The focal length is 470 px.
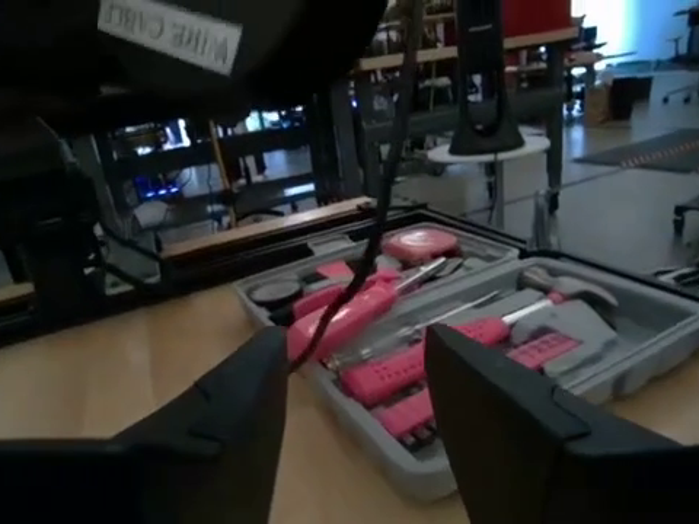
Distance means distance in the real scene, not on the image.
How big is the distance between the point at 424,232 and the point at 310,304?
14.5cm

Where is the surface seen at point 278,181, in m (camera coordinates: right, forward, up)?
(-0.423, 2.781, 0.478)

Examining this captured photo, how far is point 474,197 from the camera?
313.6 centimetres

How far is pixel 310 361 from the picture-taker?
25.4 centimetres

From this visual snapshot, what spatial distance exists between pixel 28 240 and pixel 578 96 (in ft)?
16.594

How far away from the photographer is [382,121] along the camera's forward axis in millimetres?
2321

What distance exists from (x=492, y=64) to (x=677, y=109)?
3806mm

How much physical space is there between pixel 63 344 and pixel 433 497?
327 millimetres

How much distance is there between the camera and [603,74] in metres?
4.440

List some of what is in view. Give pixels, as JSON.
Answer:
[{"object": "strand", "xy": [391, 162]}]

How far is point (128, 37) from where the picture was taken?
0.347ft

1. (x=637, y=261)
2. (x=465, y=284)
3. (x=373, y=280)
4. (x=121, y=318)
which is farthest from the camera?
(x=637, y=261)

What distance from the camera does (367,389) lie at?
0.790 feet

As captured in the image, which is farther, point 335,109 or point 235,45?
point 335,109

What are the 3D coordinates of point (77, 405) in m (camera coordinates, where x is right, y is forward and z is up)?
(-0.177, 0.292, -0.093)

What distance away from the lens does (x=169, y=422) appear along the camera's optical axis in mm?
60

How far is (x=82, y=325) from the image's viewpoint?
403mm

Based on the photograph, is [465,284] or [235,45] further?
[465,284]
